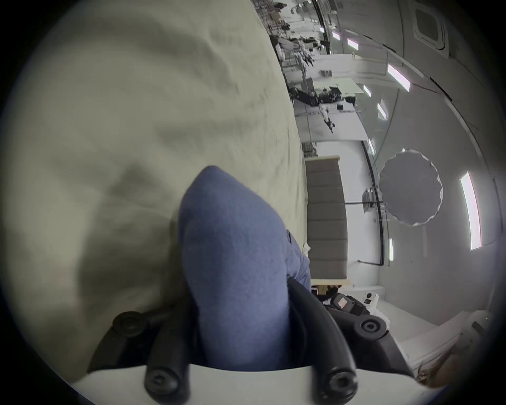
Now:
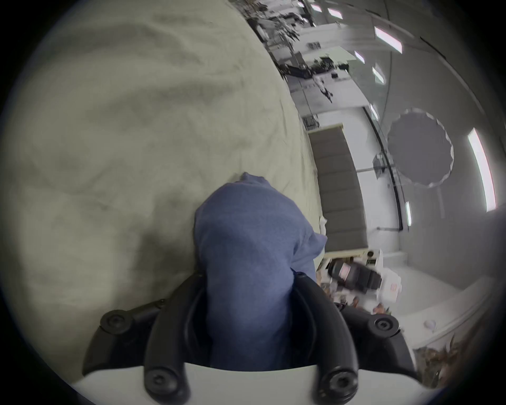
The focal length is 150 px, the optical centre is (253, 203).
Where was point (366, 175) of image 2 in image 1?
[354, 208]
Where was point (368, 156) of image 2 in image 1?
[358, 190]
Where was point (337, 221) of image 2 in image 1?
[319, 250]
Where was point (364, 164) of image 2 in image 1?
[354, 197]
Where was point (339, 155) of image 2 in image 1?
[331, 186]
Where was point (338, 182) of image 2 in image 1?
[326, 211]
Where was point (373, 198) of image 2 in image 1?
[357, 230]
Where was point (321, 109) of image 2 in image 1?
[320, 137]
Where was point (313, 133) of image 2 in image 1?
[309, 161]
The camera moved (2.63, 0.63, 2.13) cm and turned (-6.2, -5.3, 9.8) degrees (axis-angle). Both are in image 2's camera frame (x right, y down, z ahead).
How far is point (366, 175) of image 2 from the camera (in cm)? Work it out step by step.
Match in image 1: (354, 208)
Lens distortion: too large to triangulate
Depth ≈ 558.7 cm
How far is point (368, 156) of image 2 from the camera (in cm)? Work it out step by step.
Match in image 1: (358, 190)
Lens distortion: too large to triangulate
Depth ≈ 534.2 cm
